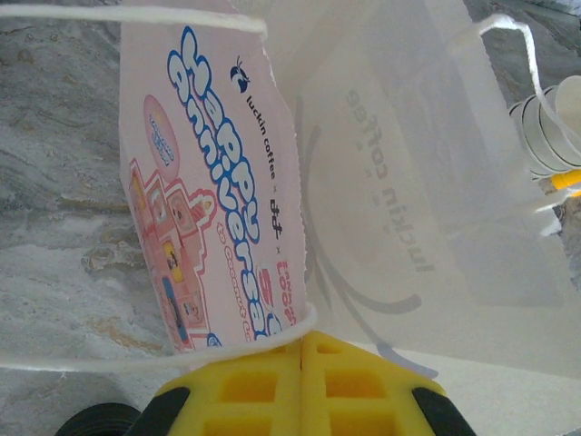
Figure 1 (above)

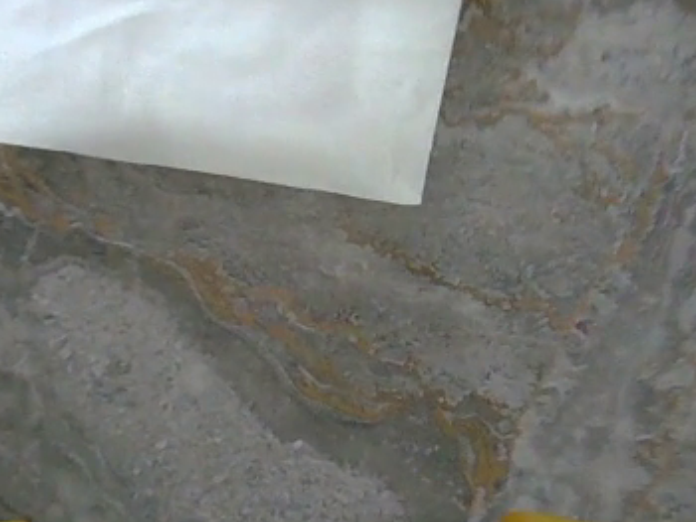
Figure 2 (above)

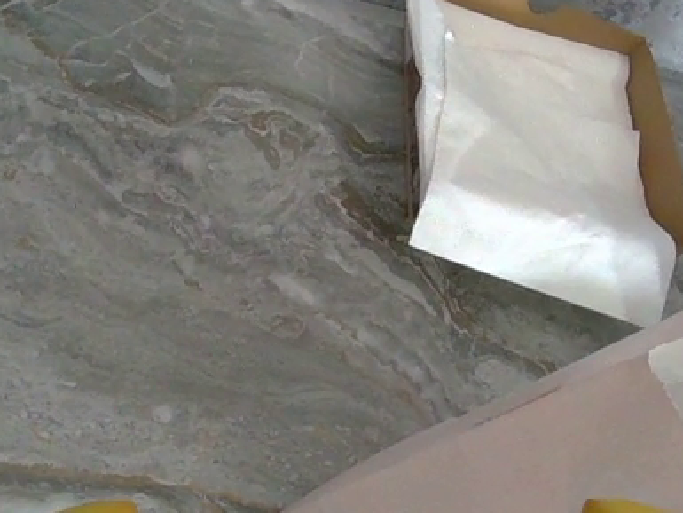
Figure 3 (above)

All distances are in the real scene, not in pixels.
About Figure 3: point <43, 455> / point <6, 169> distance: 17.4 centimetres
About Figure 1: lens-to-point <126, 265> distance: 34.8 centimetres
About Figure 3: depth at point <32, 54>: 46.2 centimetres
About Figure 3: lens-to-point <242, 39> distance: 52.9 centimetres
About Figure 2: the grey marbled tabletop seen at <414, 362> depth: 24.7 centimetres
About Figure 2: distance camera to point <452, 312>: 24.4 centimetres
